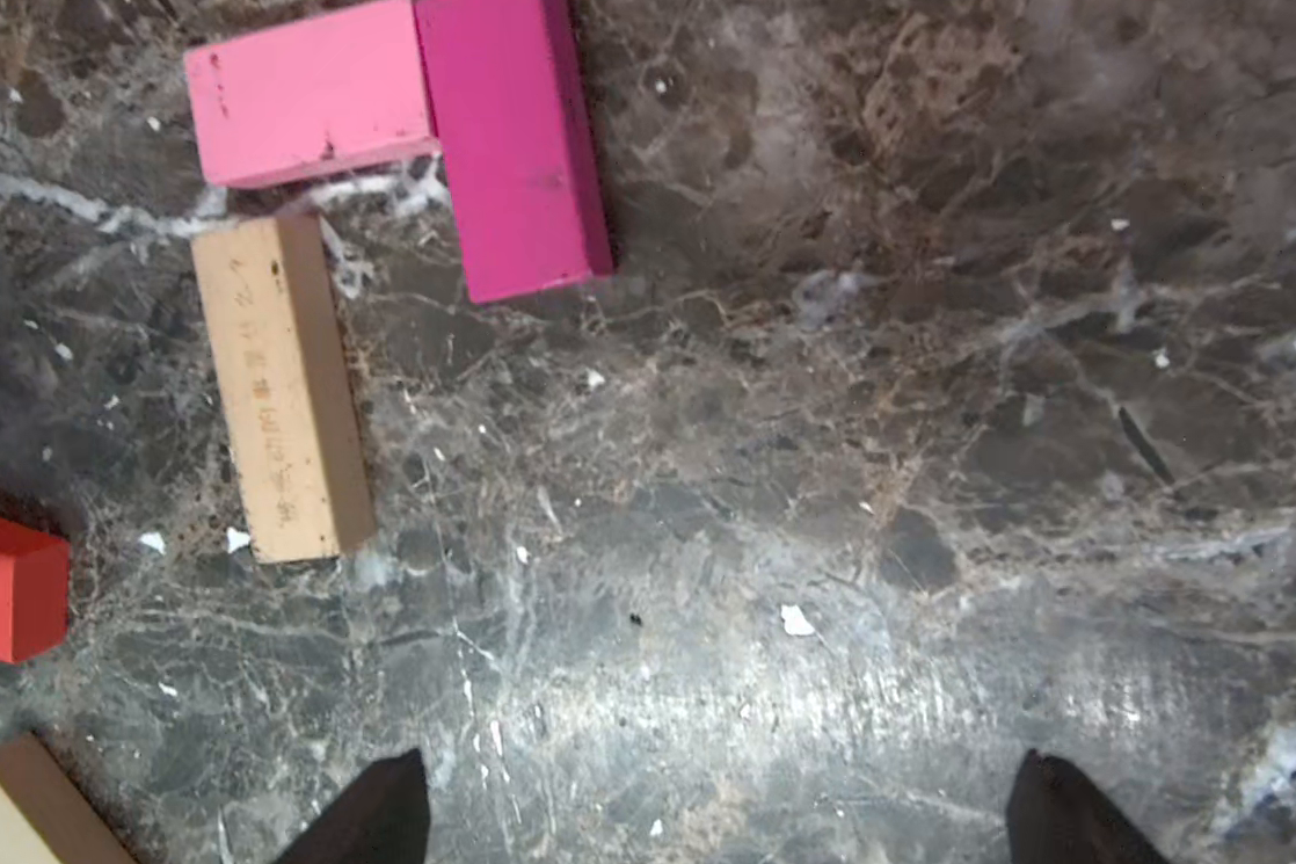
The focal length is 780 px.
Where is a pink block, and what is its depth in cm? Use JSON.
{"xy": [307, 95], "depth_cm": 17.2}
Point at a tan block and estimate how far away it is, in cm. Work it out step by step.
Pixel: (261, 264)
Edge pixels: (222, 402), (348, 377)
Apparent span = sqrt((348 - 222)**2 + (402 - 377)**2) = 128 px
Real span ~ 3.0 cm
Distance = focal length * real span / apparent span = 780 * 3.0 / 128 = 18.3 cm
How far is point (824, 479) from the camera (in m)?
0.169
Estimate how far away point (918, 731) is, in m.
0.170
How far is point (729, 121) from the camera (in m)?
0.165
